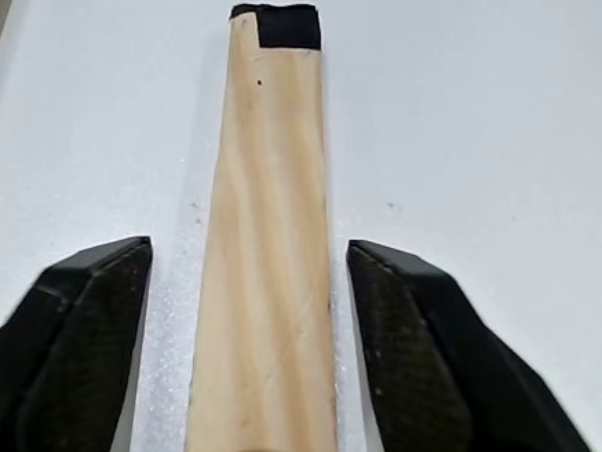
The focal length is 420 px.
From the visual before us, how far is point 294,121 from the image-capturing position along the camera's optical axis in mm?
103

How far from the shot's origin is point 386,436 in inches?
3.35

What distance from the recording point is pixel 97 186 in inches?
3.98

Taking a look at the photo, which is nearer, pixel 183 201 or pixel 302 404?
pixel 302 404

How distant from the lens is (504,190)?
0.12 metres

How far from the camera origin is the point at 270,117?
103 millimetres

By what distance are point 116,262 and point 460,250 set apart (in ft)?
0.27

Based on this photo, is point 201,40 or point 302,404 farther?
point 201,40

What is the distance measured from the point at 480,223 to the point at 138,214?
8.6cm

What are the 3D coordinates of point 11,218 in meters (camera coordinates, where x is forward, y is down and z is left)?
(0.096, -0.002, 0.071)

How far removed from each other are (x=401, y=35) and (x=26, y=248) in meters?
0.12

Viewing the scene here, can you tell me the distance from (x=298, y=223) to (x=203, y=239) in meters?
0.03

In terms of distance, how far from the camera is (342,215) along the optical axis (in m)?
0.11

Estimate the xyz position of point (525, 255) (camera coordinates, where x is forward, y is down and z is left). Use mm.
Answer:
(111, 7, -55)

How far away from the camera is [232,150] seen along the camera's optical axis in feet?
0.33

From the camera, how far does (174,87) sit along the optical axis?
0.374 feet

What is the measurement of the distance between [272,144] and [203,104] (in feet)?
0.09

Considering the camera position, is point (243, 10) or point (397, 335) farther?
point (243, 10)

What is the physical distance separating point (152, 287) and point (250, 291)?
0.03 meters

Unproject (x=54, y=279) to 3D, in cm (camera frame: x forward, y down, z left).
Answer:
(6.8, 0.9, 4.2)

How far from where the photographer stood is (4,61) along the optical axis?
0.363 feet
